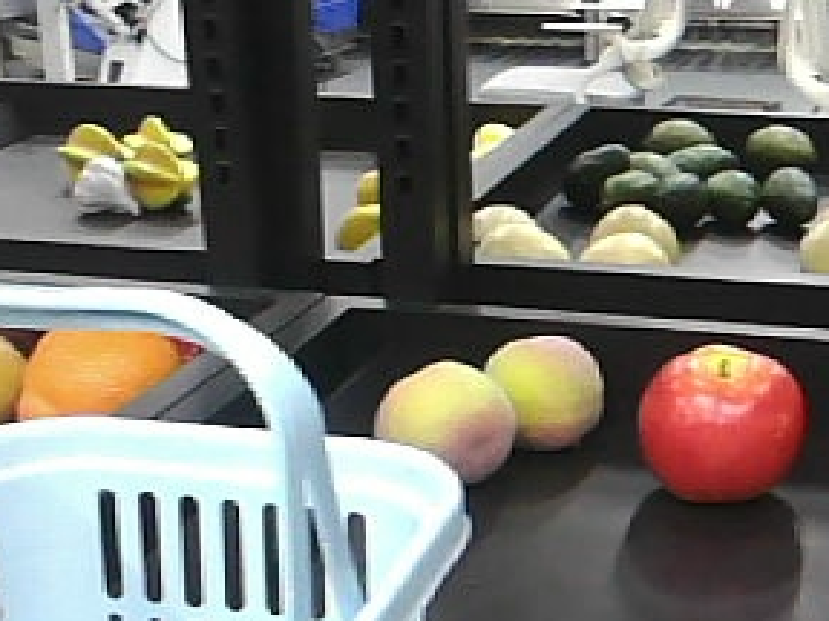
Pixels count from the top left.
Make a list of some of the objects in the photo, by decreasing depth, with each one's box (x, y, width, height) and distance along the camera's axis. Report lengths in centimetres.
- green avocado: [645, 118, 69, 37], 163.6 cm
- green avocado: [743, 124, 74, 57], 160.2 cm
- green avocado: [668, 144, 72, 34], 152.1 cm
- green avocado: [564, 144, 66, 66], 146.6 cm
- green avocado: [705, 170, 55, 57], 141.5 cm
- green avocado: [760, 167, 57, 63], 141.3 cm
- green avocado: [599, 170, 63, 40], 141.0 cm
- peach: [484, 334, 120, 117], 87.7 cm
- orange fruit: [17, 331, 167, 89], 84.5 cm
- peach: [374, 359, 144, 127], 81.1 cm
- red apple: [639, 345, 170, 158], 79.4 cm

